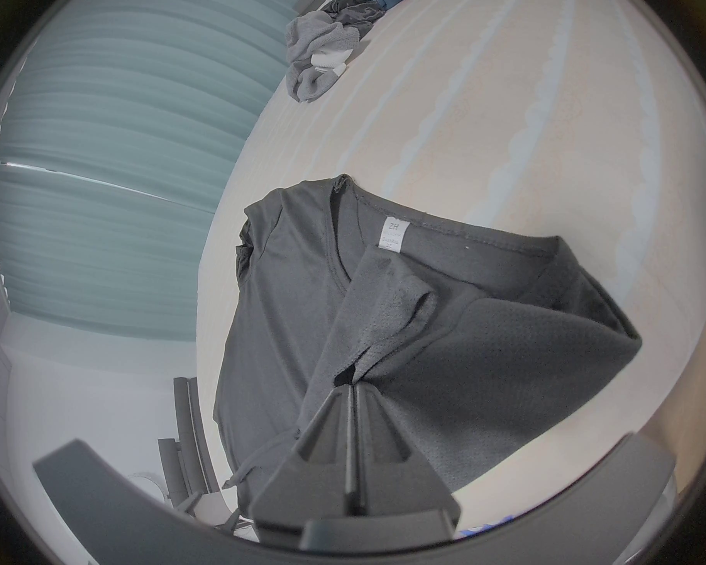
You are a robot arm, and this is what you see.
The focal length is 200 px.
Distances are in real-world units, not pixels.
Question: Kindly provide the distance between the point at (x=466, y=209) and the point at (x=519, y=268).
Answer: Approximately 1.9 in.

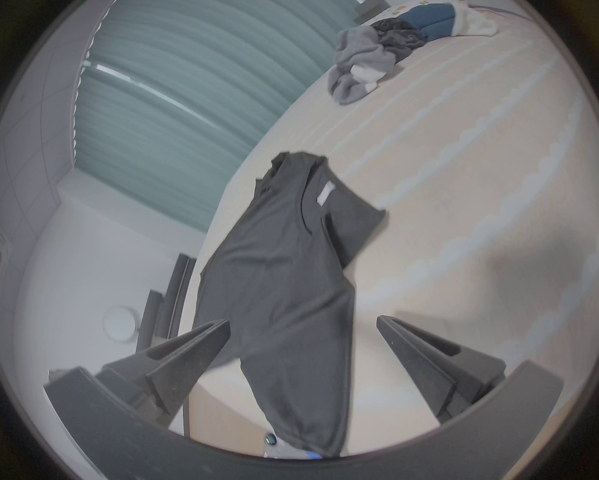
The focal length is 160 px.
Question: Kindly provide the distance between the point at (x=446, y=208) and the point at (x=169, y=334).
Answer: Approximately 100.2 in.

